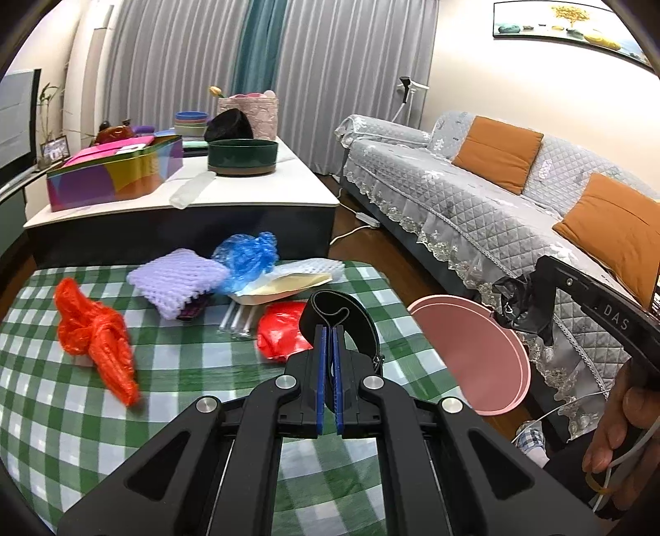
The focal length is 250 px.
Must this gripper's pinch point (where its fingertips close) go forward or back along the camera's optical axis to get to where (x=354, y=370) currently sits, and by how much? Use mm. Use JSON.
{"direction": "back", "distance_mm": 41}

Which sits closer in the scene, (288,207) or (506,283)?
(506,283)

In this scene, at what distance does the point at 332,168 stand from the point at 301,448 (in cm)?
228.7

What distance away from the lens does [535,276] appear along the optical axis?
159mm

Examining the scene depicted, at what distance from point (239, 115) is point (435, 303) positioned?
0.699 m

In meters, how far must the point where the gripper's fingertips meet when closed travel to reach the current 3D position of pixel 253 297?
0.141

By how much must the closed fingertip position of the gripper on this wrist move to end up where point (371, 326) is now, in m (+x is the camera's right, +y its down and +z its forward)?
(0.022, -0.005, 0.000)

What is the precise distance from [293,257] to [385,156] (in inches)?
39.62

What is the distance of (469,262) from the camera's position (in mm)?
716

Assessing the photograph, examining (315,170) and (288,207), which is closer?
(288,207)

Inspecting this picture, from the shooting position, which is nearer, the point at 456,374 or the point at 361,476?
the point at 361,476

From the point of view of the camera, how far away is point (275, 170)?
0.494 meters

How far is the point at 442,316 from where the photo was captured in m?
0.448

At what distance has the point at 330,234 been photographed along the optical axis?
0.389 m

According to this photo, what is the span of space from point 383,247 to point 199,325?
40.01 inches

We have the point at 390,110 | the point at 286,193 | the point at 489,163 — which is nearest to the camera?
the point at 286,193

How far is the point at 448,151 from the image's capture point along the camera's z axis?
1521mm

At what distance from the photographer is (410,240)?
3.392 feet

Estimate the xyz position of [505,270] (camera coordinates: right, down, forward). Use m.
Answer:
(0.486, 0.005, 0.584)

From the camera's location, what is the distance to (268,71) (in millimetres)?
1516

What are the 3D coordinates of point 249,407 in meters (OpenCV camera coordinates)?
(-0.024, 0.041, 0.064)

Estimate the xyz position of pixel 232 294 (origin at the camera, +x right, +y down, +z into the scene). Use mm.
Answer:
(-109, 28, 267)

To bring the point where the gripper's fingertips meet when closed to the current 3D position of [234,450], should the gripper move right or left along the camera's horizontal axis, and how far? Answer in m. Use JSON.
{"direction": "left", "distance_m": 0.023}

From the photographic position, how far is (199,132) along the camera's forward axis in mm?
651

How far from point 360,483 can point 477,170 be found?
149.6 centimetres

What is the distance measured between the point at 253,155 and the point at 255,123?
17.00 inches

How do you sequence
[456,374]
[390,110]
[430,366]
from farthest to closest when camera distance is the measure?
[390,110] → [456,374] → [430,366]
